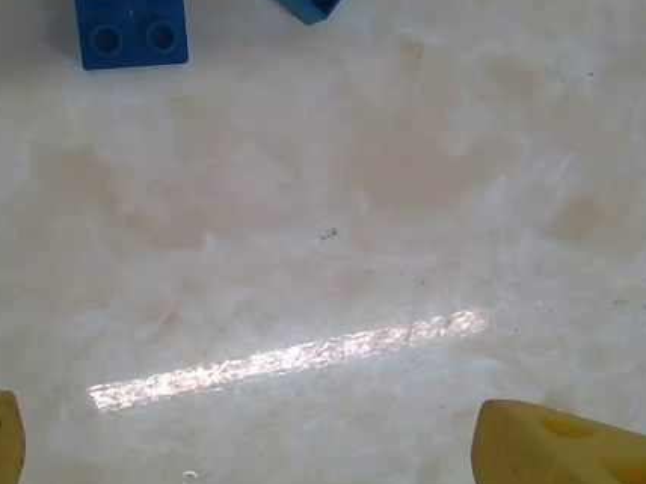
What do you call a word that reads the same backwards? A palindrome
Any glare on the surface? Yes, a bright streak of reflected light.
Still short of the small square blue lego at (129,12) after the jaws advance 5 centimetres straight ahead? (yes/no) Yes.
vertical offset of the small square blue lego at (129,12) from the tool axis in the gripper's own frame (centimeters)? up by 4.7
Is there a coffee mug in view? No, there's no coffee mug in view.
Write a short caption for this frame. Blue toy bricks at the top edge of a pale marbled surface, with yellow gripper fingers at the lower corners.
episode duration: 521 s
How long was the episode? The episode lasted 521 s.
